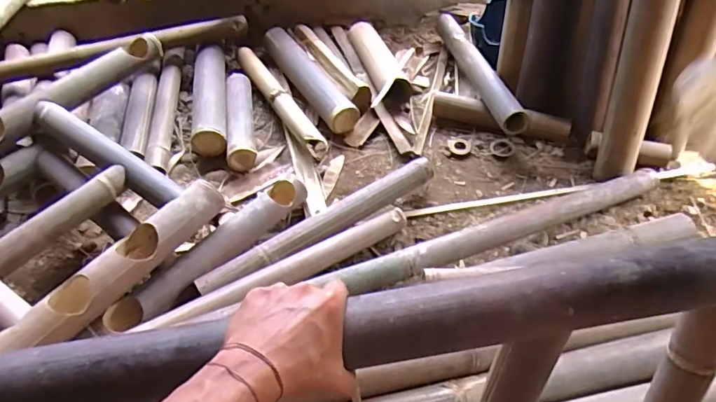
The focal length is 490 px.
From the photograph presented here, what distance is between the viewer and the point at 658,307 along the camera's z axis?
44.7 cm

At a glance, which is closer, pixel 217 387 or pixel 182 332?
pixel 217 387

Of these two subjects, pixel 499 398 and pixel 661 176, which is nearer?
pixel 499 398

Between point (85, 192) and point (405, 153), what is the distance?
689 millimetres

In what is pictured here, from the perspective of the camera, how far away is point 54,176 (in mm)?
1052

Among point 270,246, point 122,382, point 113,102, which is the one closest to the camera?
point 122,382

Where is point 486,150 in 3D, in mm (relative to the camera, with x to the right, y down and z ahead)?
(317, -124, 1214)

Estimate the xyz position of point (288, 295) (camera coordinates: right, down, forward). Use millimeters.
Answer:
(-56, 77, 398)

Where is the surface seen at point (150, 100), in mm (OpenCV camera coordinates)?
(-549, -265, 1300)

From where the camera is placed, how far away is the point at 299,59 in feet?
4.57

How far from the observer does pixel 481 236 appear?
920 mm

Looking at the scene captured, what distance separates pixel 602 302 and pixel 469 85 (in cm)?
98.2

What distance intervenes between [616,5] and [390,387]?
0.88m

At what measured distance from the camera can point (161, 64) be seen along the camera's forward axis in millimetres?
1364

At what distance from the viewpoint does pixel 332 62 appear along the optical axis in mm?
1377

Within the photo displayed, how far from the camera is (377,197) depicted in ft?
3.41

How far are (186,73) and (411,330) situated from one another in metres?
1.26

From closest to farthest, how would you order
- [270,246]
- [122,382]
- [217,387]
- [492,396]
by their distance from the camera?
[217,387], [122,382], [492,396], [270,246]

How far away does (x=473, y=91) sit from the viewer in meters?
1.30

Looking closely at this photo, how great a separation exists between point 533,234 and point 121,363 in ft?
2.66

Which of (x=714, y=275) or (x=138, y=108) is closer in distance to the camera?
(x=714, y=275)

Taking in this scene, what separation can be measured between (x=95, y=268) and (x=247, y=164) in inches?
17.11

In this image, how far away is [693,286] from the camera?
443mm
